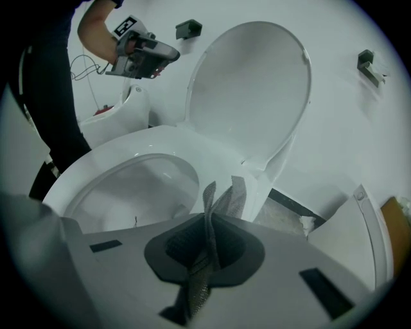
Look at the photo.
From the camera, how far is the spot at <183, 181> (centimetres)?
Around 36.4 cm.
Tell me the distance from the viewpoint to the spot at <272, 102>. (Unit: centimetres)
18.5 cm from the camera.
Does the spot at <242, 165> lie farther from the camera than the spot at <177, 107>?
No.
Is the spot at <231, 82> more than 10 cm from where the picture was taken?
Yes.
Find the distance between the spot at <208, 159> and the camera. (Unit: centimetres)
Roughly 21.5 cm.
